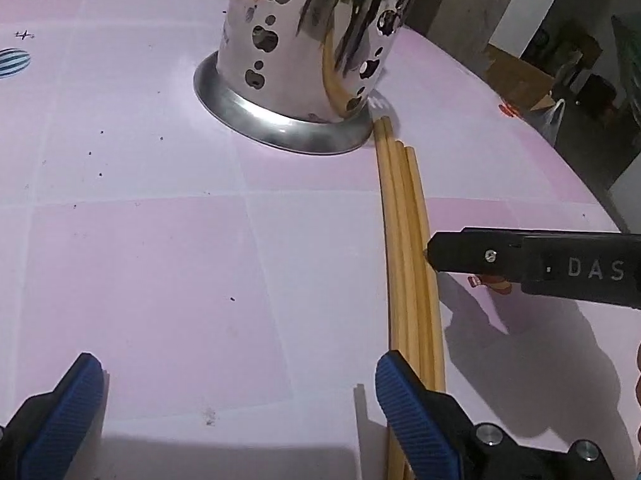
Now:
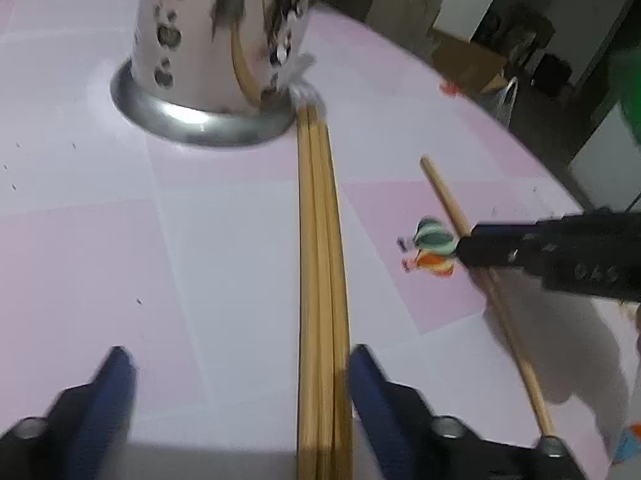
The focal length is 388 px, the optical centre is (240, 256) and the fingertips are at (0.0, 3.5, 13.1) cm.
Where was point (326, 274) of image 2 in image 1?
[412, 284]
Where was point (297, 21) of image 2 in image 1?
[385, 36]
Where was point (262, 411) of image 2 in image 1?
[345, 410]
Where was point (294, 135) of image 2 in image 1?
[372, 145]
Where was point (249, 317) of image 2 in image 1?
[335, 320]
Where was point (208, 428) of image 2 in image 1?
[294, 425]
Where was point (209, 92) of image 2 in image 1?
[296, 97]
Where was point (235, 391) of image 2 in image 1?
[321, 390]
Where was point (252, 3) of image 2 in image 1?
[341, 13]
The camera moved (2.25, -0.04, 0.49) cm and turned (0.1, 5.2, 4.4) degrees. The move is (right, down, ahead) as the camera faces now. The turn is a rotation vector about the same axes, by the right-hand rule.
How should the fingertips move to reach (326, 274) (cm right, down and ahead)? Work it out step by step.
Match in image 1: (412, 284)
Lens distortion: too large to triangulate
Depth ≈ 16.5 cm
Right of the camera = (x − centre x) × depth ÷ focal length = (326 − 240) × 16.5 ÷ 388 = 3.7 cm
Down from the camera = (y − centre y) × depth ÷ focal length = (274 − 256) × 16.5 ÷ 388 = 0.8 cm
From the fingertips = (right, down, depth) − fingertips = (3.7, 0.8, 16.5) − (0.0, 3.5, 13.1) = (3.7, -2.7, 3.4) cm
Between the fingers? no
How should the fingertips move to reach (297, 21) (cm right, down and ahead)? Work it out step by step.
Match in image 1: (385, 36)
Lens distortion: too large to triangulate
Depth ≈ 16.9 cm
Right of the camera ≈ 2.9 cm
Down from the camera ≈ -11.9 cm
From the fingertips = (right, down, depth) − fingertips = (2.9, -11.9, 16.9) − (0.0, 3.5, 13.1) = (2.9, -15.4, 3.8) cm
Between the fingers? no
